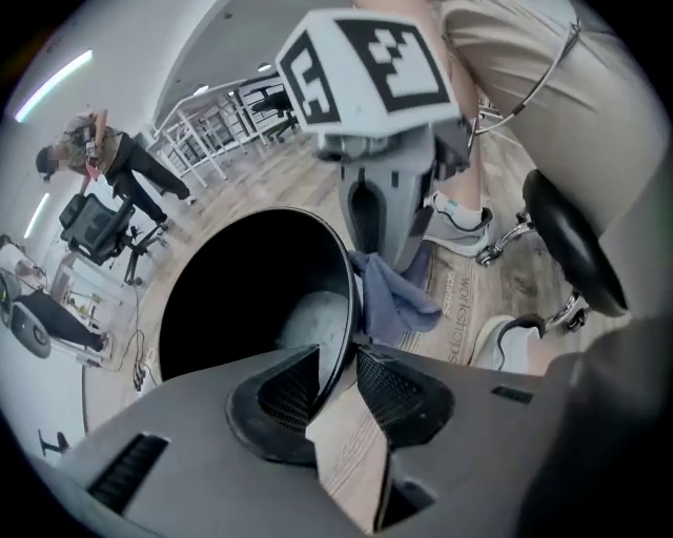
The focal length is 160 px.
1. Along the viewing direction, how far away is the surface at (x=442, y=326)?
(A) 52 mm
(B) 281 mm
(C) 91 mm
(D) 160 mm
(B)
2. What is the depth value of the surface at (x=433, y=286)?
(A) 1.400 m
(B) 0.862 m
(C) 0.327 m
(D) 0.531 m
(C)
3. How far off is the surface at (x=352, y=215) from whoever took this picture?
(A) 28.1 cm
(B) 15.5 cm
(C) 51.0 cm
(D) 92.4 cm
(B)
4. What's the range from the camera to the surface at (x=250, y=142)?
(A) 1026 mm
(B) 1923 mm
(B)
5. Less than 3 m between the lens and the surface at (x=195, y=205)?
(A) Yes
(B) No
(A)
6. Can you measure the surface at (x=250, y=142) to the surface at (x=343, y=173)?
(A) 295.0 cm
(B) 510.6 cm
(A)
